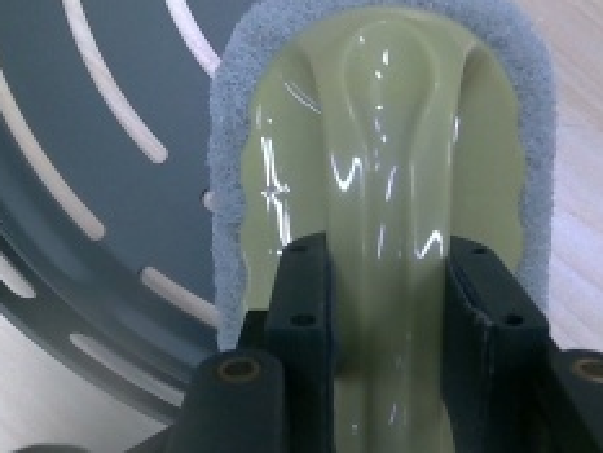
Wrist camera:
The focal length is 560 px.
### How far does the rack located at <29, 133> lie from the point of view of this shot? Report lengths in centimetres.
approximately 23.7 cm

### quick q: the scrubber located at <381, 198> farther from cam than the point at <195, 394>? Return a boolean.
true

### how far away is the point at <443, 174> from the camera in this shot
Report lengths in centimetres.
approximately 9.4 cm

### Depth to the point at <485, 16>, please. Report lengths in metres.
approximately 0.113 m

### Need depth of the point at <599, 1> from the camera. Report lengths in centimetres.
approximately 21.5 cm

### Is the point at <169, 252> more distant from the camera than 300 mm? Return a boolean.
false

